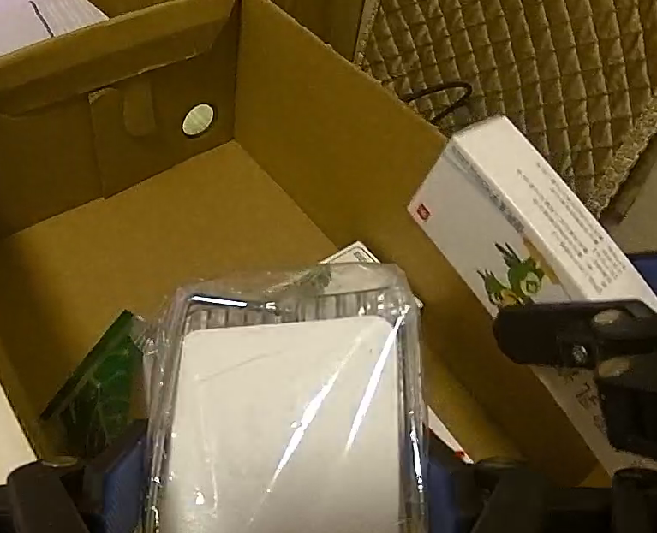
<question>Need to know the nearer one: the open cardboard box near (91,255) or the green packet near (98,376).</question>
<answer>green packet</answer>
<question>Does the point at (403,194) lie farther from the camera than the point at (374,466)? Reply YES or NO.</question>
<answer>YES</answer>
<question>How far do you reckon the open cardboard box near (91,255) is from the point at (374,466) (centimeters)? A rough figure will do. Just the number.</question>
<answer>30</answer>
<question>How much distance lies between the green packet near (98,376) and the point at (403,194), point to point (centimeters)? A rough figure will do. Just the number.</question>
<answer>18</answer>
